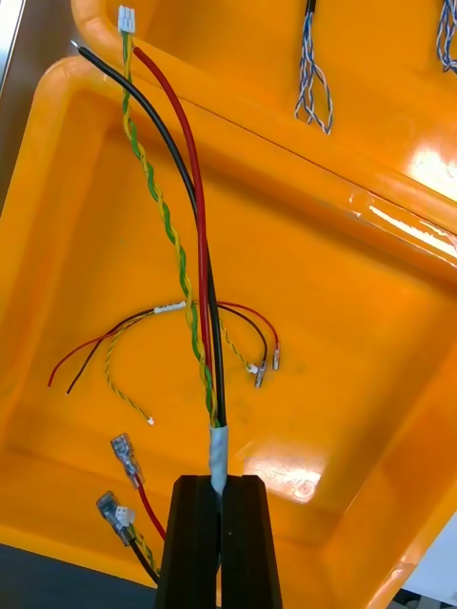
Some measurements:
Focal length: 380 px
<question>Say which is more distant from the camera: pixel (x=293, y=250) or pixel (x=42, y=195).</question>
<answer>Pixel (x=293, y=250)</answer>
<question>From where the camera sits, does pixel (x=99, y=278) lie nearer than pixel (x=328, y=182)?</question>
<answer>Nope</answer>
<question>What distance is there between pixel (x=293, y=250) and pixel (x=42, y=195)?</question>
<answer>17 centimeters</answer>
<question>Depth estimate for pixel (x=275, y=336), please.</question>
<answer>29 centimeters</answer>
